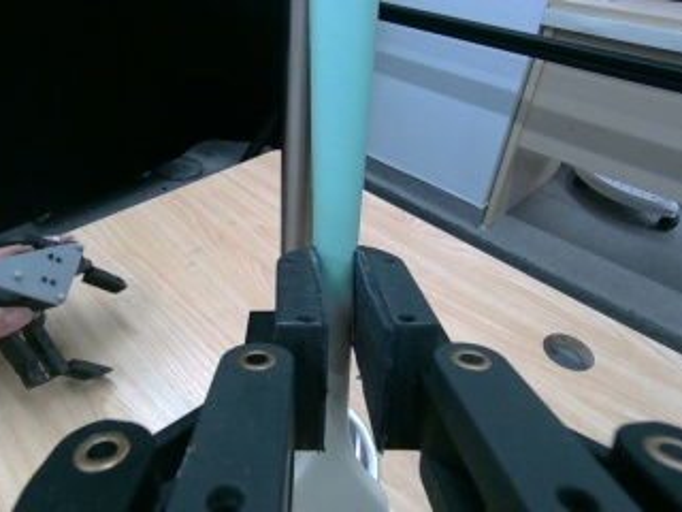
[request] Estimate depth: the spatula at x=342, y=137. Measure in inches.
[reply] 3.3 inches
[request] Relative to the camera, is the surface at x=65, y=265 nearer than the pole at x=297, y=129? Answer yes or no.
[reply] No
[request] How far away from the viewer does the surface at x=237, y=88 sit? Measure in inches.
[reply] 75.7 inches
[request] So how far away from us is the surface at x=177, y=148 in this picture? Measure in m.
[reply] 1.828 metres
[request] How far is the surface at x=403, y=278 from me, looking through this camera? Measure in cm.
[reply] 9.1 centimetres
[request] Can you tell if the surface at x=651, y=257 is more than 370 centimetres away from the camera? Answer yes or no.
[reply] No
